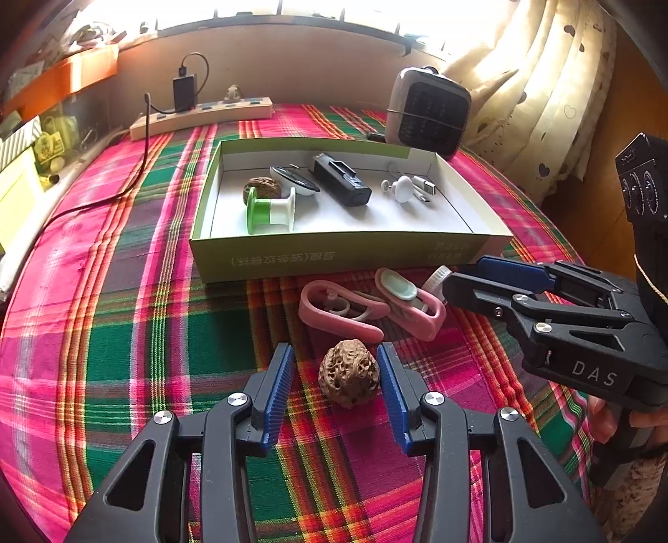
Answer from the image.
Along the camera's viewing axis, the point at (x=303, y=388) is 0.119 m out.
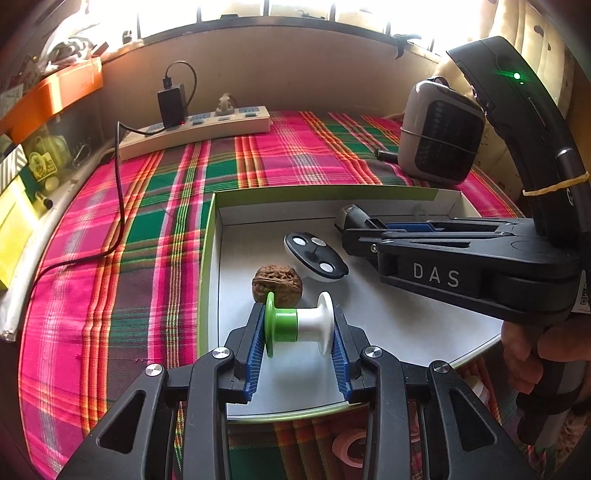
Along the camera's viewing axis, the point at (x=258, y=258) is 0.163 m out.
